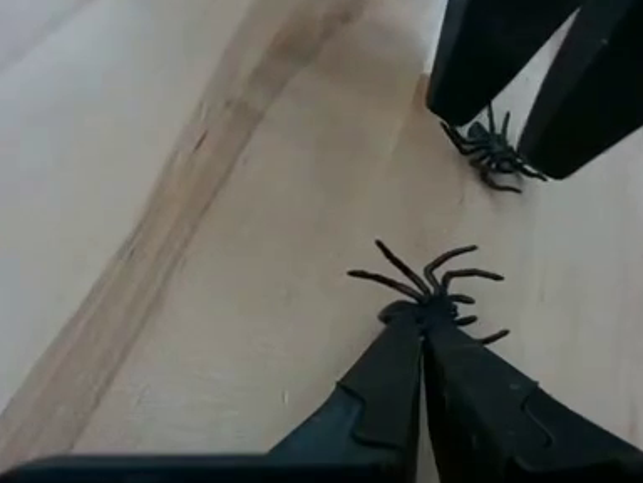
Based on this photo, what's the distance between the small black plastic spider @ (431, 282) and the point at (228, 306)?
Roughly 1.8 inches
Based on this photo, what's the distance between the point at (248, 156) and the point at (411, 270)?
Roughly 1.8 inches
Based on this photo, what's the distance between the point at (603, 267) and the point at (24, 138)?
Roughly 5.6 inches
